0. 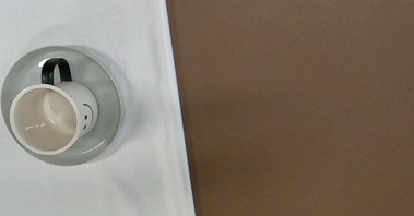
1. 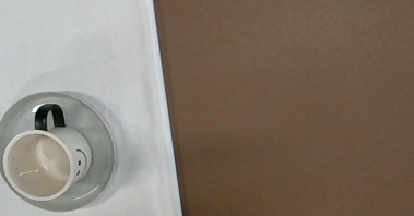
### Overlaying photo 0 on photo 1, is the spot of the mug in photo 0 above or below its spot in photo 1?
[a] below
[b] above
b

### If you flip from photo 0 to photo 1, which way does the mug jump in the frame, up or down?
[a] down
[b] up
a

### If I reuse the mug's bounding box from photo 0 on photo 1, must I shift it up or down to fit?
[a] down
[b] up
a

